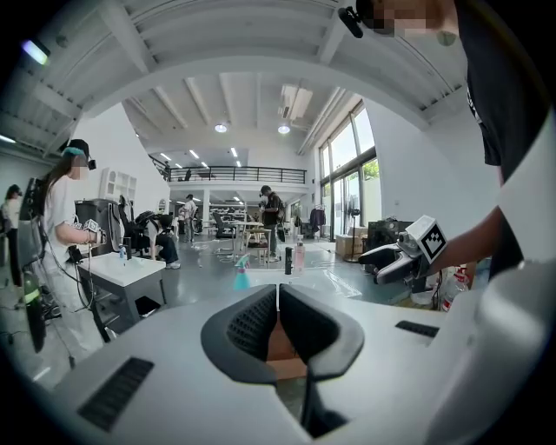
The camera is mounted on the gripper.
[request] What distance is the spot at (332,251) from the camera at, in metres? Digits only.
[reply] 3.592
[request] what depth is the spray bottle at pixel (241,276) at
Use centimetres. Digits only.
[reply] 51.9
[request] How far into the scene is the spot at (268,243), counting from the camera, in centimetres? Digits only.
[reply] 218.3
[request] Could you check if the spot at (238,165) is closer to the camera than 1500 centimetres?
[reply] yes
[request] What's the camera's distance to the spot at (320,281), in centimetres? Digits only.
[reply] 75.7
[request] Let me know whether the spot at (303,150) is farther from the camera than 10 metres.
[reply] no
